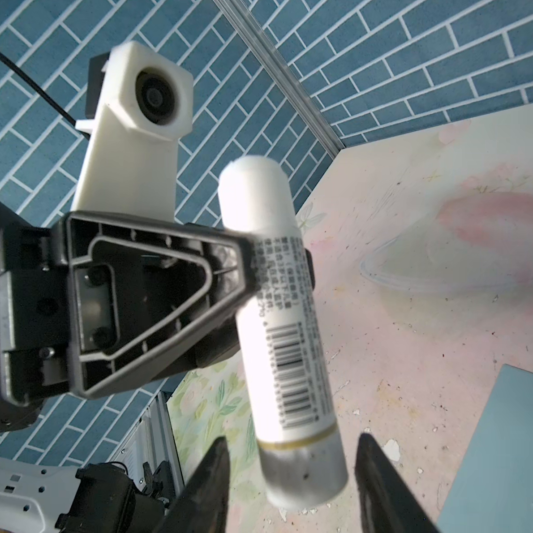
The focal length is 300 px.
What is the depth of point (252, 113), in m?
0.71
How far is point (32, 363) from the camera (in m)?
0.11
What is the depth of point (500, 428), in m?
0.25
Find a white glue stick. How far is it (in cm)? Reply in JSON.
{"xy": [303, 462], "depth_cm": 8.1}
